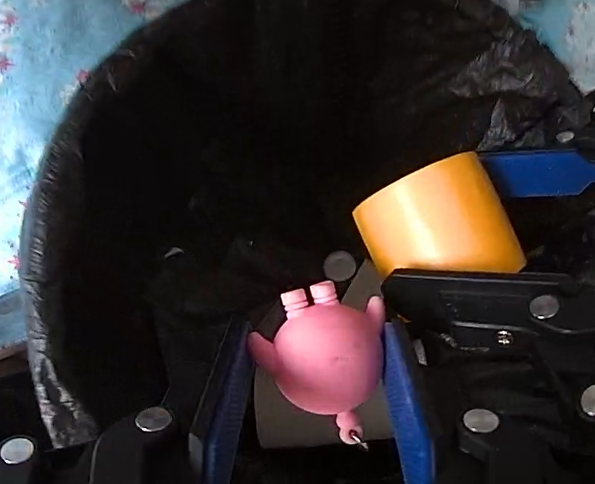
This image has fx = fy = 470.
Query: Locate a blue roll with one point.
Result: Not in the image
Query: Who's farther from the camera here, the surface at column 75, row 284 or the surface at column 322, row 272?
Result: surface at column 322, row 272
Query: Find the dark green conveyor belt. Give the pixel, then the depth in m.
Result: Not visible
Query: What's the depth of the little pink pig toy in this frame? In m, please.
Result: 0.11
Query: Camera distance of the surface at column 176, row 473? In m, please.
Result: 0.07
